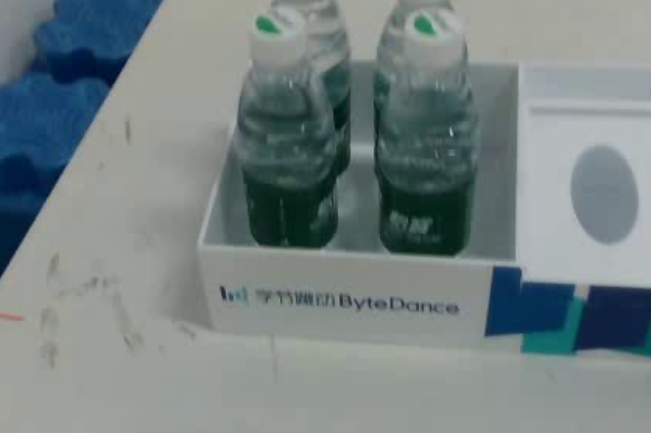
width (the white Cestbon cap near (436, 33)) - 0.031 m.
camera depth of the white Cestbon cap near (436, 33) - 0.497 m.
